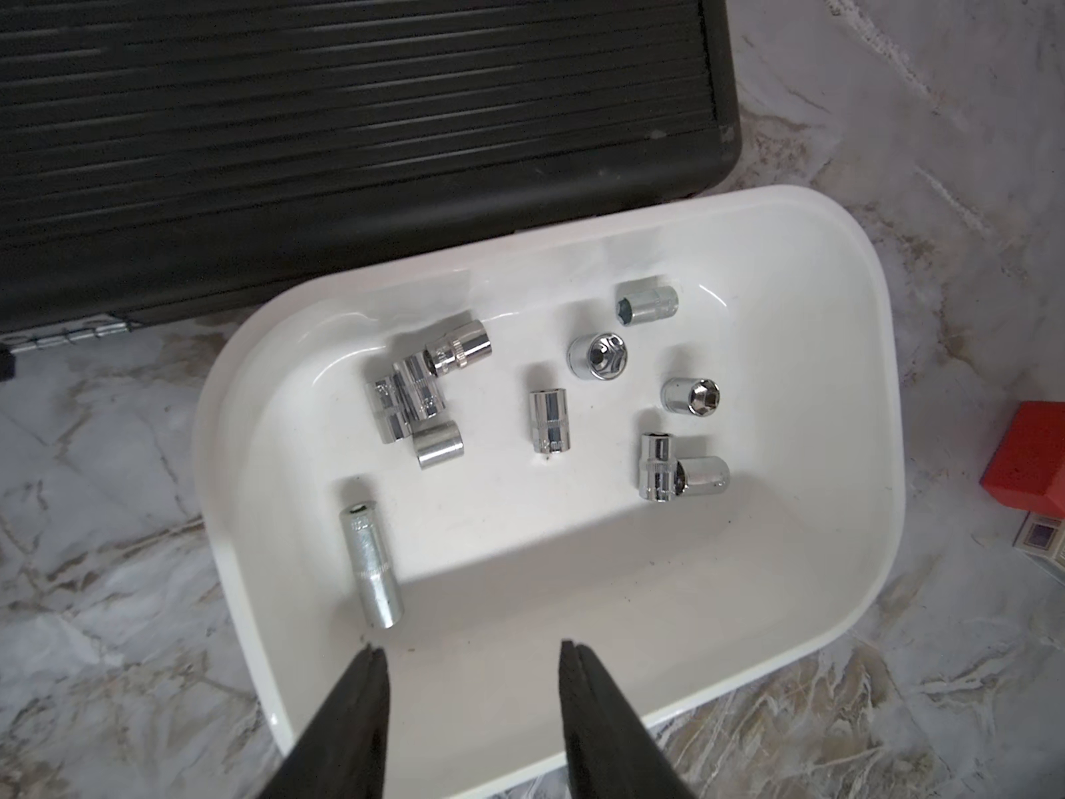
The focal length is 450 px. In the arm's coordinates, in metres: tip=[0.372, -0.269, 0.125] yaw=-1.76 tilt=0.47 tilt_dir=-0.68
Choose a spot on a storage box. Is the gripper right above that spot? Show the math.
Storage box: pixel (219, 444)
Going straight down, the gripper lands at: (420, 521)
Offset right in the picture ≈ -0.062 m
Offset up in the picture ≈ 0.041 m
Picture right, in the arm's axes = (cos(yaw), sin(yaw)) = (cos(-1.76), sin(-1.76)) = (-0.188, -0.982)
Picture up, in the arm's axes = (-sin(yaw), cos(yaw)) = (0.982, -0.188)
Move = offset right × picture right + offset up × picture up = -0.062 × (-0.188, -0.982) + 0.041 × (0.982, -0.188) = (0.052, 0.053) m
Target = tip + move = (0.372, -0.269) + (0.052, 0.053) = (0.424, -0.216) m
Length of the move = √(0.052² + 0.053²) = 0.074 m
Lined up (within 0.02 m)? 0.074 ≥ 0.02, so no
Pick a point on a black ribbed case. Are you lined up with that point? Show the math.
Black ribbed case: pixel (259, 138)
Going straight down, the gripper lands at: (420, 521)
Offset right in the picture ≈ -0.049 m
Offset up in the picture ≈ 0.119 m
Picture right, in the arm's axes = (cos(yaw), sin(yaw)) = (cos(-1.76), sin(-1.76)) = (-0.188, -0.982)
Picture up, in the arm's axes = (-sin(yaw), cos(yaw)) = (0.982, -0.188)
Move = offset right × picture right + offset up × picture up = -0.049 × (-0.188, -0.982) + 0.119 × (0.982, -0.188) = (0.126, 0.026) m
Target = tip + move = (0.372, -0.269) + (0.126, 0.026) = (0.498, -0.243) m
Length of the move = √(0.126² + 0.026²) = 0.129 m
Lined up (within 0.02 m)? 0.129 ≥ 0.02, so no
